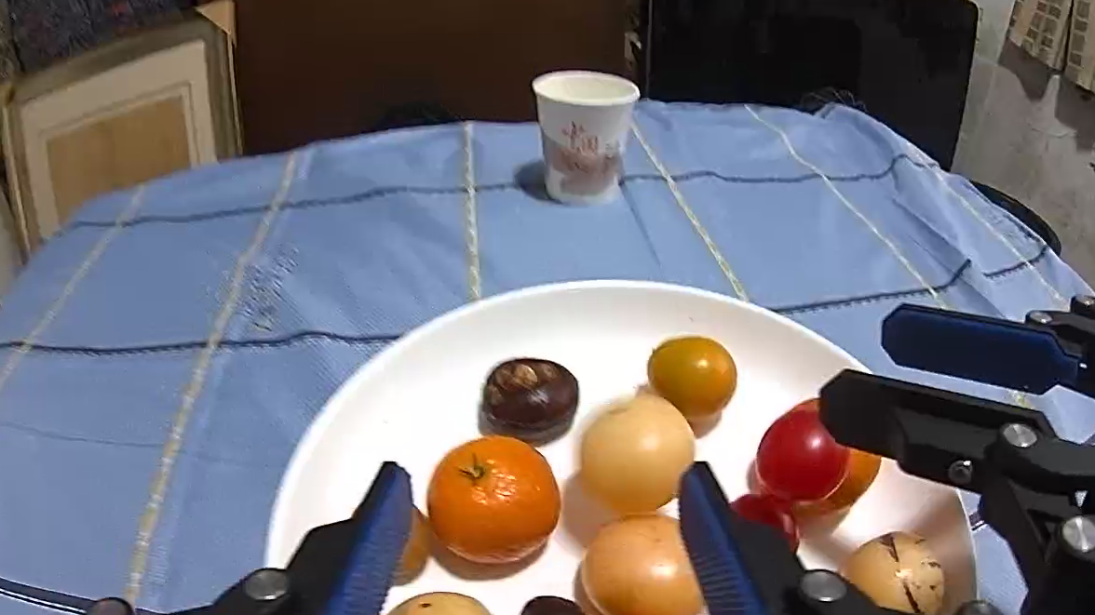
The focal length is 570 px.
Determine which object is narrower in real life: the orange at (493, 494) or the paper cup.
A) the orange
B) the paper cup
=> A
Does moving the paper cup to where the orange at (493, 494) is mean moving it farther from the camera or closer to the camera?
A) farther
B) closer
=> B
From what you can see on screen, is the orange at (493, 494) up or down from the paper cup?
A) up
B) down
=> B
